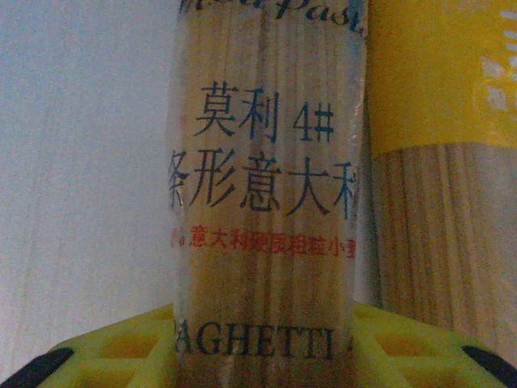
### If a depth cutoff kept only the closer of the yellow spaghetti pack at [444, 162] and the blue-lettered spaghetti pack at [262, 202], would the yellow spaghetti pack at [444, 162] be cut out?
yes

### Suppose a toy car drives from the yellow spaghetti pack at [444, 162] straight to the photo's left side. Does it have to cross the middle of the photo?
yes

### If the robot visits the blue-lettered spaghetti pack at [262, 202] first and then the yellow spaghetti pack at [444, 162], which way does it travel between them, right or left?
right

